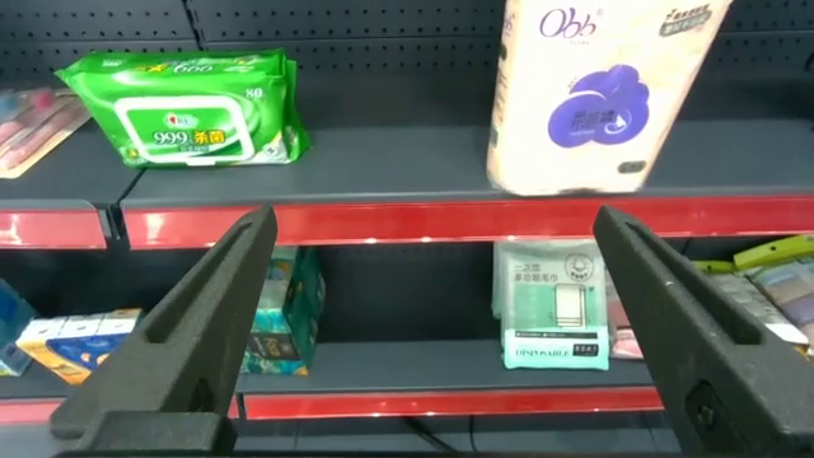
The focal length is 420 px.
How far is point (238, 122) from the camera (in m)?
0.40
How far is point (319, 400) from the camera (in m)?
0.66
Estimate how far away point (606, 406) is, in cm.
70.2
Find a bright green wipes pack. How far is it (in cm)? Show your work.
Location: (185, 108)
Opposite edges: (89, 110), (293, 106)
Apparent size = √((293 - 89)² + (110 - 106)²) = 204 px
Actual size ≈ 18.5 cm
Depth = focal length × actual size / apparent size = 420 × 18.5 / 204 = 38.1 cm
